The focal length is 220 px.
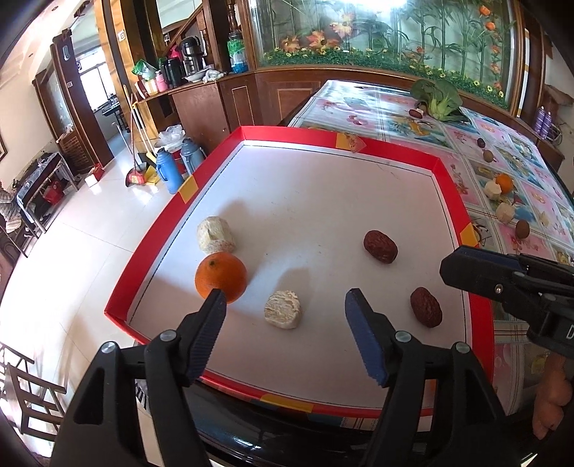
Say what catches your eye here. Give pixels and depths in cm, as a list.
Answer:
- red-rimmed tray [158, 234]: 16.0 cm

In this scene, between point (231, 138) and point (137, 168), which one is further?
point (137, 168)

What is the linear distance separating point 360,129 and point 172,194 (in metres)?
1.56

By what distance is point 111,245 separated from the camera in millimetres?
1248

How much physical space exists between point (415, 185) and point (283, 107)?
51.22 inches

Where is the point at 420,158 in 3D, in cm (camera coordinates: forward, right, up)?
(21.5, 16.2, 9.3)

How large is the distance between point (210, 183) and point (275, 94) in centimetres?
128.0

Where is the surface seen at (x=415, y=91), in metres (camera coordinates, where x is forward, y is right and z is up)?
(0.353, 0.298, 0.331)

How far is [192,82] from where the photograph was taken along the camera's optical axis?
1069 millimetres

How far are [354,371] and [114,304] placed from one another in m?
0.17

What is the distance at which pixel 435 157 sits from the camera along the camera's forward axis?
8.10 inches

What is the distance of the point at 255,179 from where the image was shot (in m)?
0.22

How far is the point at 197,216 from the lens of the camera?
0.19 m

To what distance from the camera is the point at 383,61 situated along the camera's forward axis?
0.88 m

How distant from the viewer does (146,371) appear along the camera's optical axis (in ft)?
0.17

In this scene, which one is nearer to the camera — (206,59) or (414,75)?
(414,75)

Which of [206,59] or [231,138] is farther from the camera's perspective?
[206,59]

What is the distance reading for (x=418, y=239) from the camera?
0.538 feet
